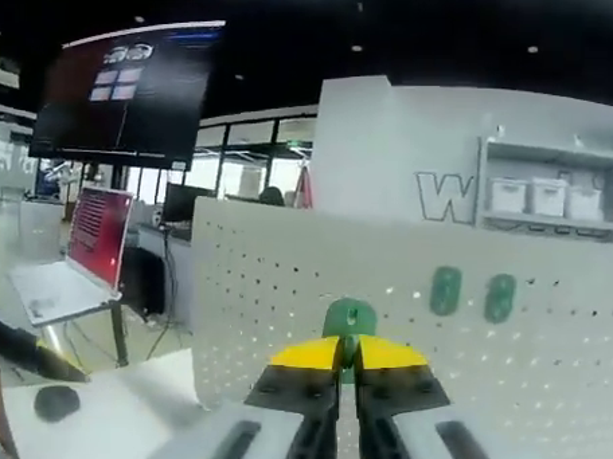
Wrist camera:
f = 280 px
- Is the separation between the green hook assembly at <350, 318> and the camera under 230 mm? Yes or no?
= Yes
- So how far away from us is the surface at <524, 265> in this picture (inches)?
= 7.4
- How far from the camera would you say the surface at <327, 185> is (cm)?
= 285.6
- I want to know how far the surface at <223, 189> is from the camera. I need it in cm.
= 465.9
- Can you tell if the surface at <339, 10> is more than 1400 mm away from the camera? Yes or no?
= Yes
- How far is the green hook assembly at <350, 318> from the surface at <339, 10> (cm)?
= 247.5
